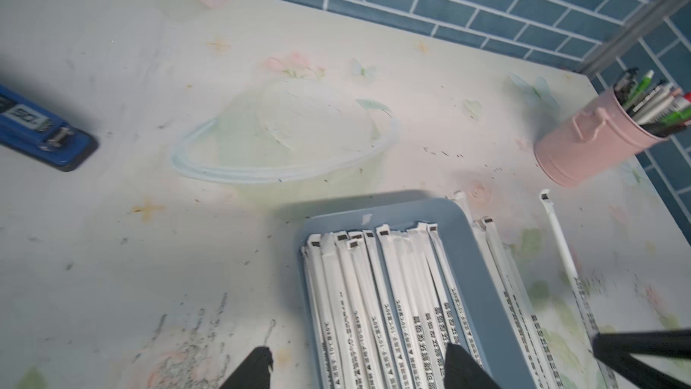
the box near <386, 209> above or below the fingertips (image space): Above.
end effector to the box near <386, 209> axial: 0.165 meters.
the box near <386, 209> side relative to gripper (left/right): Right.
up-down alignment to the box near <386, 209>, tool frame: Down by 0.032 meters.
